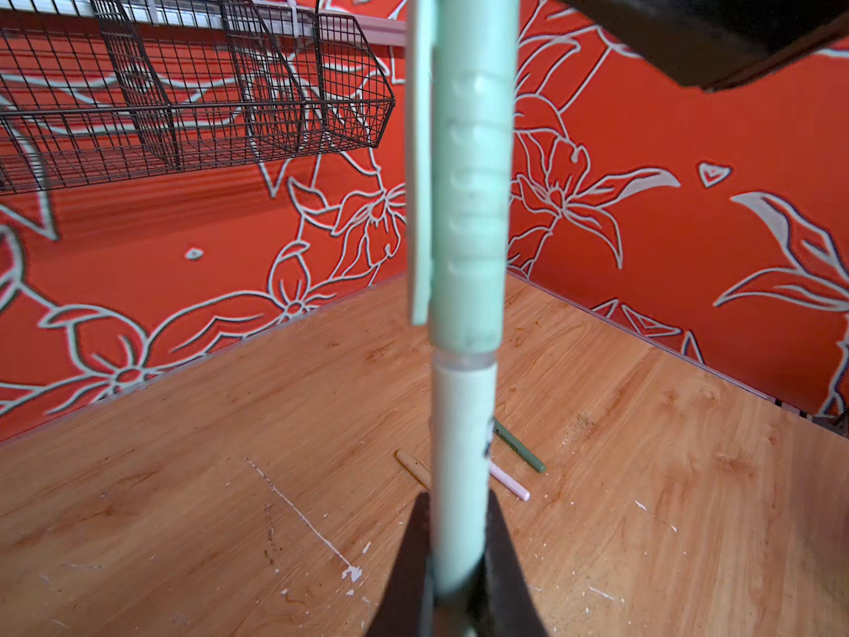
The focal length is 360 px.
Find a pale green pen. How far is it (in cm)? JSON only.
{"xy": [463, 34], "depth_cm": 4.9}
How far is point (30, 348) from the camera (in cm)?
40.2
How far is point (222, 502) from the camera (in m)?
0.357
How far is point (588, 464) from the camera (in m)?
0.419
